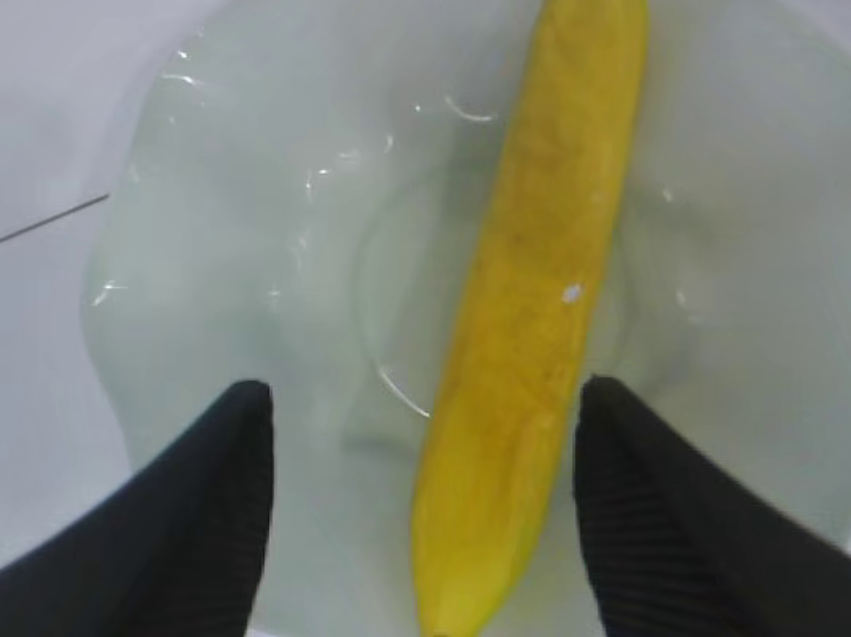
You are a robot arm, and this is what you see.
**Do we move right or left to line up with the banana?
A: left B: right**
B: right

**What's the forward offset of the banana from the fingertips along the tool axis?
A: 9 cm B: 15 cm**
A: 9 cm

